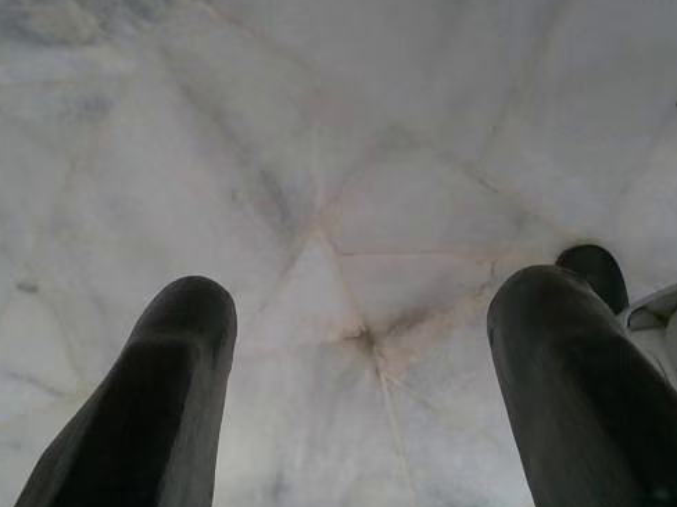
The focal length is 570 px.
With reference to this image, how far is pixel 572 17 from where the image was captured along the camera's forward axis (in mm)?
563

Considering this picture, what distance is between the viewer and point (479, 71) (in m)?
0.58

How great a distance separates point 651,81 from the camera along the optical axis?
55.3 cm

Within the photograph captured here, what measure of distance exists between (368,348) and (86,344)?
13.40 inches

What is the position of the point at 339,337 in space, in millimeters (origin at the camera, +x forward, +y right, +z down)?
(612, 0, 92)

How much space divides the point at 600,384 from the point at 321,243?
546mm

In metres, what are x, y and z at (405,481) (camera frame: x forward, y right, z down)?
(0.601, 0.072, 0.247)

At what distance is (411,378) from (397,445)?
7.5cm

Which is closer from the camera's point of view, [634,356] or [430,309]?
[634,356]

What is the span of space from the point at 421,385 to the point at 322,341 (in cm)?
11.5

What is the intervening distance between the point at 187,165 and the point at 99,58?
167 millimetres

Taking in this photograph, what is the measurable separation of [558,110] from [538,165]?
0.184 feet

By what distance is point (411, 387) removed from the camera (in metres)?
0.60

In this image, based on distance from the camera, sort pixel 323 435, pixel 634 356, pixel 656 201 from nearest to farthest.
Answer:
1. pixel 634 356
2. pixel 656 201
3. pixel 323 435

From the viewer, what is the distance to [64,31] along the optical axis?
2.184 ft

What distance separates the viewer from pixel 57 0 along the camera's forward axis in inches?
26.41

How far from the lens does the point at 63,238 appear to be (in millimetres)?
669

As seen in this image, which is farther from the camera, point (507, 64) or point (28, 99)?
point (28, 99)

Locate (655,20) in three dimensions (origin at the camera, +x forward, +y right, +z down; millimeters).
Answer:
(552, 298, -220)

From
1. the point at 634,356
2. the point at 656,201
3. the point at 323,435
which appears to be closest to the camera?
the point at 634,356

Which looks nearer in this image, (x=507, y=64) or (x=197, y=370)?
(x=197, y=370)

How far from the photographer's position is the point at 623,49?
1.825ft

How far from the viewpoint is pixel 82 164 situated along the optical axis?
0.66 m
